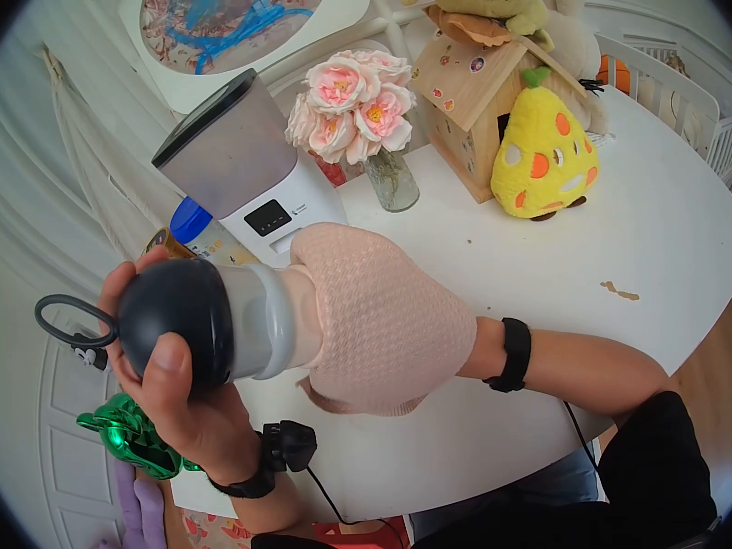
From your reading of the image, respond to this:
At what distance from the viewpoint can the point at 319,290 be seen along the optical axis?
0.571 feet

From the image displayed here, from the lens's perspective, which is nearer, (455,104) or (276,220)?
(455,104)

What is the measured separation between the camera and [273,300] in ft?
0.49

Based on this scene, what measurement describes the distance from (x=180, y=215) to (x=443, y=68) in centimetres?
52.4

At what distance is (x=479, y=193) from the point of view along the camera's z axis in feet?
1.39

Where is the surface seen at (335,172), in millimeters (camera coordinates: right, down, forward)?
(-77, -256, 677)

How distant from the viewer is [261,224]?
0.41 meters

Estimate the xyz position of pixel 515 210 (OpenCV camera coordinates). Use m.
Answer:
(0.209, -0.089, 0.349)

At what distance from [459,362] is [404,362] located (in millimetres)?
49

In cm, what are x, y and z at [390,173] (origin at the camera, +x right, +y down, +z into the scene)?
(3.8, -16.0, 42.8)

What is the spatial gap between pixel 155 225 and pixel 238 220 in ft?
1.81

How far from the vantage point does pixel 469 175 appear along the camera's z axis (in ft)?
1.43

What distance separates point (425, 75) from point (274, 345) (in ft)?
1.53

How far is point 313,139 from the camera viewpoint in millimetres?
336

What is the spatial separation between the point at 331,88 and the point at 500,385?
366mm

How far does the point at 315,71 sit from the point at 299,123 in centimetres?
7.1

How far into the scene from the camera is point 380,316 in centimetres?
18.4

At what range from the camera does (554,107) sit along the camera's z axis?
0.822 ft

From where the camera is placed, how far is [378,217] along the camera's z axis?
0.49 metres
